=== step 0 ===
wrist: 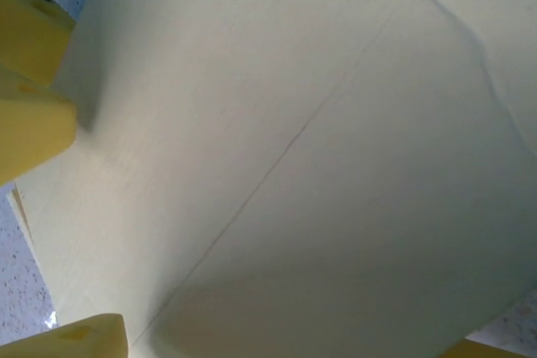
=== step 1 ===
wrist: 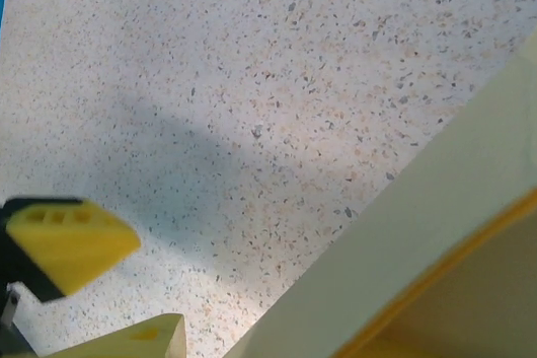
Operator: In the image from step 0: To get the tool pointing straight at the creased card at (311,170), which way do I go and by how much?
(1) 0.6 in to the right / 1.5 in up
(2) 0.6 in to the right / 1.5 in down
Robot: 1
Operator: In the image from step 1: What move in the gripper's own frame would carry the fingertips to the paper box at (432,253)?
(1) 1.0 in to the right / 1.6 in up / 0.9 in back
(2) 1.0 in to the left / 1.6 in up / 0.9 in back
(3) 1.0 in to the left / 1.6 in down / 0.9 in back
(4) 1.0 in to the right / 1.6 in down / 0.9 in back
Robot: 1
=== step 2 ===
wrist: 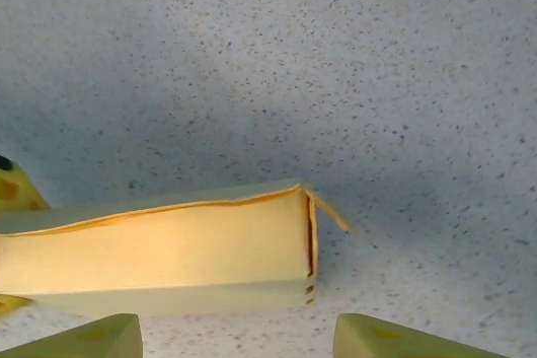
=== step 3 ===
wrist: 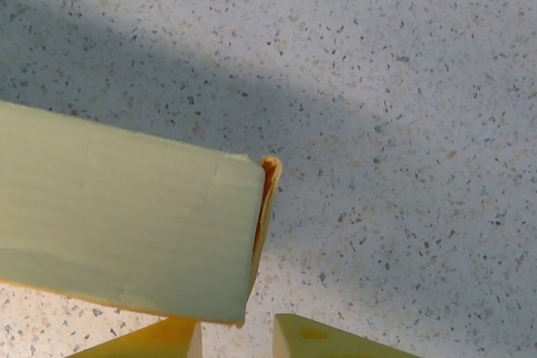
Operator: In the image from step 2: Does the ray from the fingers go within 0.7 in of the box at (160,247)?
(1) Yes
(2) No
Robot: 2
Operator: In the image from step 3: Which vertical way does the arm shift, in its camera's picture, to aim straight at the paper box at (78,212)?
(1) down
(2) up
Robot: 2
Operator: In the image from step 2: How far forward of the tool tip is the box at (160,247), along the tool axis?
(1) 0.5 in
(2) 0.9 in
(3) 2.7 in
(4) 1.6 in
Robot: 3
